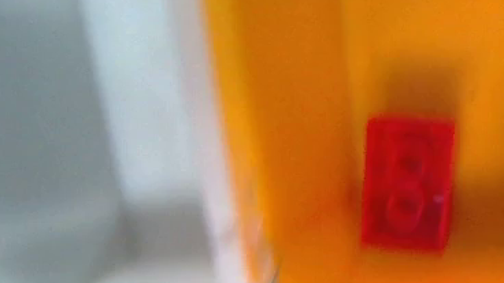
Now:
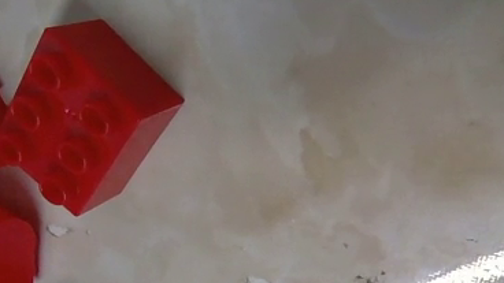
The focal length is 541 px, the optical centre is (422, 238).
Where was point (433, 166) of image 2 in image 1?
out of view
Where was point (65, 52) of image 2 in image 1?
out of view
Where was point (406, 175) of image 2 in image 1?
out of view
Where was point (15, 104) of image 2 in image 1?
out of view
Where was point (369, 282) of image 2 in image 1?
out of view
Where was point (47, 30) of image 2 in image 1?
out of view
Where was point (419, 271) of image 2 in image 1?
out of view
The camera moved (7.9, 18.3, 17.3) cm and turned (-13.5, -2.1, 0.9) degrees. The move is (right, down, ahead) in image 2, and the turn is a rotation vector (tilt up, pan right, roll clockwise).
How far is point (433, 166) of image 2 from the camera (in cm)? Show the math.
In image 1: out of view, so can't triangulate
Depth ≈ 14.7 cm
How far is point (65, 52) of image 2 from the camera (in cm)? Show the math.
In image 1: out of view, so can't triangulate
Depth ≈ 13.7 cm
